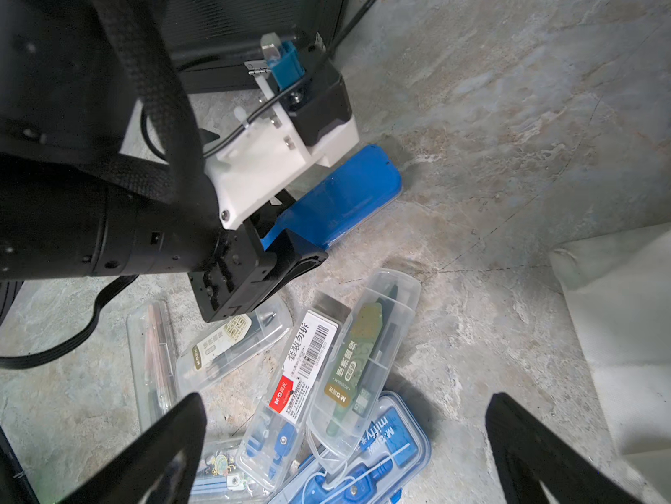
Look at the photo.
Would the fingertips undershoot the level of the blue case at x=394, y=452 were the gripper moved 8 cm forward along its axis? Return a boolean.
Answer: false
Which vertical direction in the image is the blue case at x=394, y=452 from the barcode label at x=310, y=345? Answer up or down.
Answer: down
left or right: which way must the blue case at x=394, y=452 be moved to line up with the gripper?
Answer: left
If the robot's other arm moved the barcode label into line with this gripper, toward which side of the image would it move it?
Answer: right
